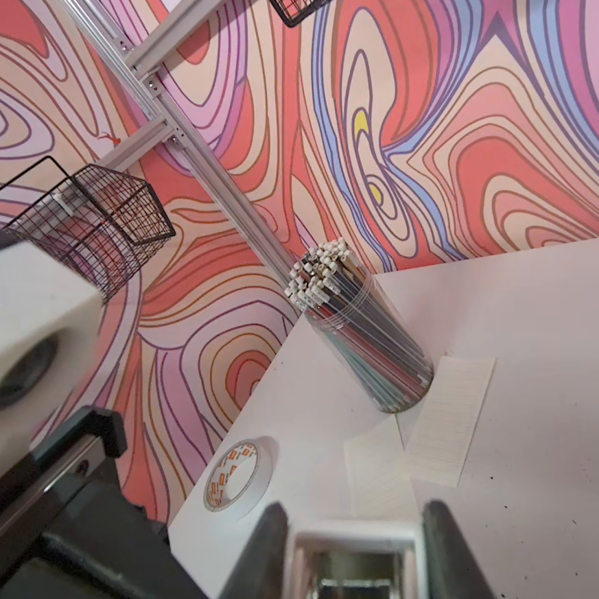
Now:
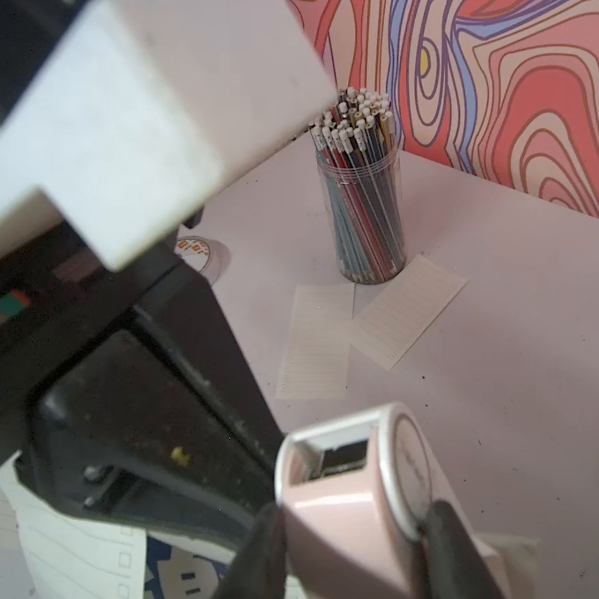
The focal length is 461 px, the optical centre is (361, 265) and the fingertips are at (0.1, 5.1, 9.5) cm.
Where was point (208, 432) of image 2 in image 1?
out of view
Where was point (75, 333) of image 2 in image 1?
out of view
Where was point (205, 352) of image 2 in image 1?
[116, 547]
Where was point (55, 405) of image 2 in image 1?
out of view
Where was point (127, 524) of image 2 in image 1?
out of view
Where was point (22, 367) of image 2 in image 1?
out of view
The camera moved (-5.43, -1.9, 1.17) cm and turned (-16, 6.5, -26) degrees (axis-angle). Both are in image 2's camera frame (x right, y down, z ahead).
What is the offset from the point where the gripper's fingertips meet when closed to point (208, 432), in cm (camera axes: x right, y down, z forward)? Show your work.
Match in image 1: out of view, so can't triangulate
Estimated depth ≈ 11.2 cm
Right of the camera ≈ -3.7 cm
Down from the camera ≈ 3.8 cm
From the fingertips = (right, down, depth) - fingertips = (-3.7, 3.8, 11.2) - (0.1, 5.1, 9.5) = (-3.8, -1.3, 1.7) cm
Between the fingers? no
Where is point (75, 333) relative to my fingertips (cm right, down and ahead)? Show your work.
Match in image 1: out of view, so can't triangulate
Estimated depth ≈ 10.1 cm
Right of the camera = (x - centre x) * depth / focal length = (75 - 361) * 10.1 / 461 = -6.3 cm
Down from the camera = (y - centre y) * depth / focal length = (333 - 265) * 10.1 / 461 = 1.5 cm
From the fingertips = (right, down, depth) - fingertips = (-6.3, 1.5, 10.1) - (0.1, 5.1, 9.5) = (-6.4, -3.6, 0.6) cm
Between the fingers? no
